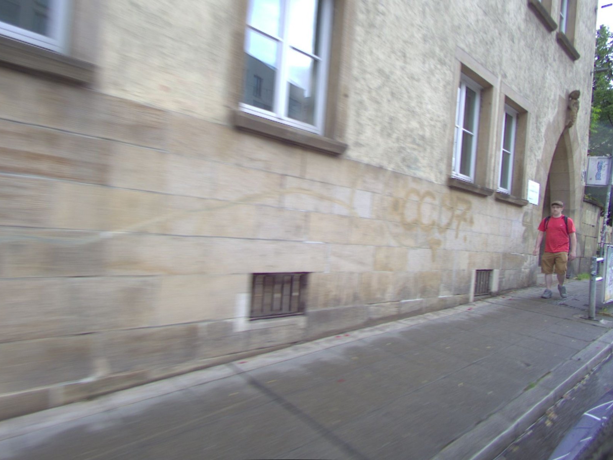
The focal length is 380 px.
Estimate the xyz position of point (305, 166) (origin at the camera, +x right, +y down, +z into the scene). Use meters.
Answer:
(-0.01, -0.63, 3.88)

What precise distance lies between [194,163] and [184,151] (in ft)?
0.41

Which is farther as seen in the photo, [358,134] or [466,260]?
[466,260]

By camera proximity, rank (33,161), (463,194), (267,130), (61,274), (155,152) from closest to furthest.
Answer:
(33,161) < (61,274) < (155,152) < (267,130) < (463,194)

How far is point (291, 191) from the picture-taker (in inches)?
148

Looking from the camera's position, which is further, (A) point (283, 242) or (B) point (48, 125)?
(A) point (283, 242)

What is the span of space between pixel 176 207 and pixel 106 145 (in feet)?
2.15

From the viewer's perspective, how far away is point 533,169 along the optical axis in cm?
819

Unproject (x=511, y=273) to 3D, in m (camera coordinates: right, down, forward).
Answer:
(4.02, 0.82, 7.64)

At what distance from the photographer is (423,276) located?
17.8 feet

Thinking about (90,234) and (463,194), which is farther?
(463,194)

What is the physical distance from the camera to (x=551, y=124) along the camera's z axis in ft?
28.4

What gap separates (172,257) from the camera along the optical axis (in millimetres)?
2972

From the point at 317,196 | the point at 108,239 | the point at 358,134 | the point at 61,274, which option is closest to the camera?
the point at 61,274

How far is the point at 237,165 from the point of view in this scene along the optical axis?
10.9 ft

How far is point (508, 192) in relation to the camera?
7908mm

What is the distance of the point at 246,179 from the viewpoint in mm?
3395

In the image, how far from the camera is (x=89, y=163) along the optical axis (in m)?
2.53

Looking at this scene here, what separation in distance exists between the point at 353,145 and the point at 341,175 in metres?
0.40

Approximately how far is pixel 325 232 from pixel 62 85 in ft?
8.69

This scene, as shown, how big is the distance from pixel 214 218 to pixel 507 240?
20.4ft

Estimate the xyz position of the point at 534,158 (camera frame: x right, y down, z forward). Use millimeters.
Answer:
(4727, -1425, 8093)

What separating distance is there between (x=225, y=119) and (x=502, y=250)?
605 centimetres
